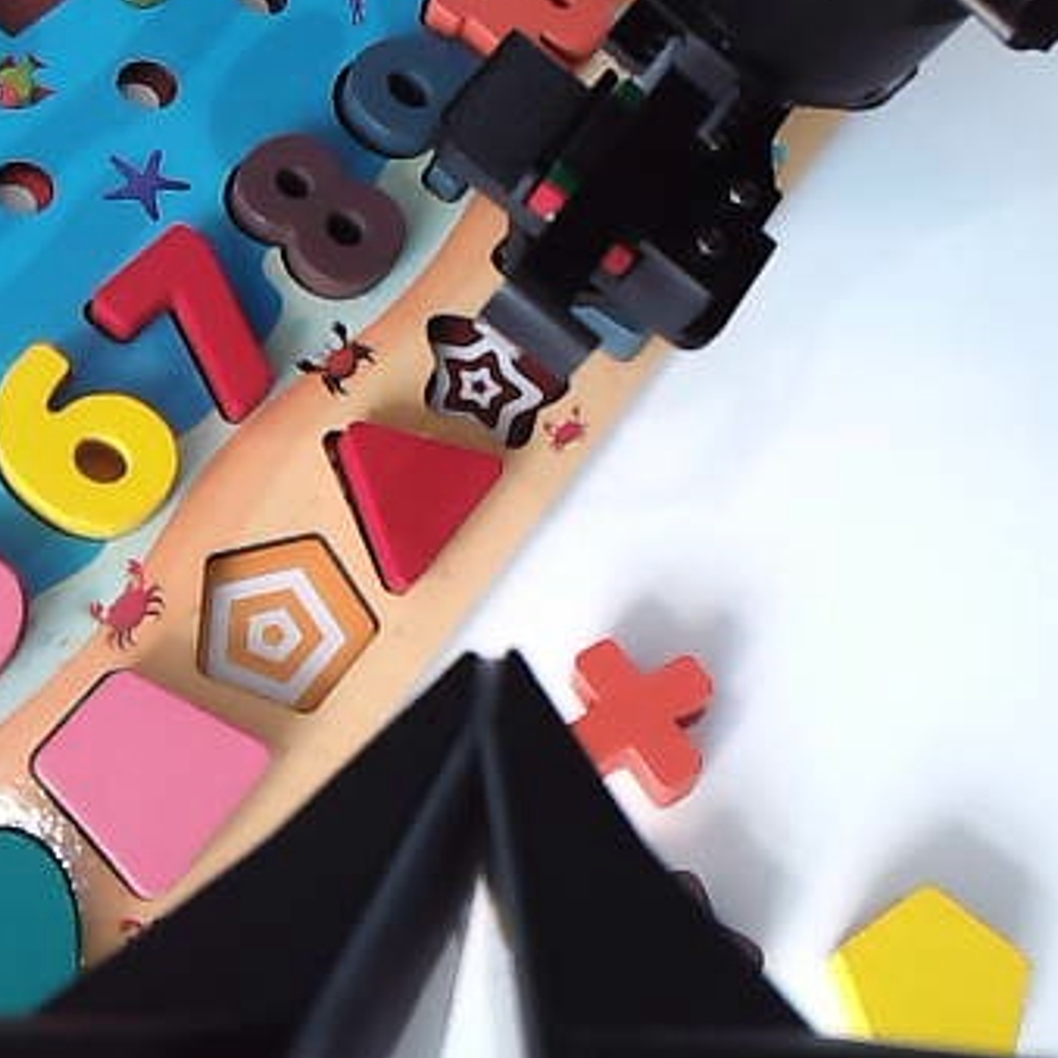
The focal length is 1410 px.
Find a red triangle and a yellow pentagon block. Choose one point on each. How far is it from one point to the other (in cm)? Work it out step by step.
Red triangle: at (419, 488), depth ~ 31.4 cm
Yellow pentagon block: at (931, 975), depth ~ 27.7 cm
Difference across the image ~ 14.0 cm
Depth difference = 31.4 - 27.7 = 3.7 cm
Straight-line distance = sqrt(difference across the image**2 + depth difference**2) = sqrt(14.0**2 + 3.7**2) = 14.5 cm
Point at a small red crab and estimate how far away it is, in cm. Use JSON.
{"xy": [142, 597], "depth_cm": 29.3}
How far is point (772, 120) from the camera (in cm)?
23.2
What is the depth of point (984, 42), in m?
0.427
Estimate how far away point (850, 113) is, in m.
0.404
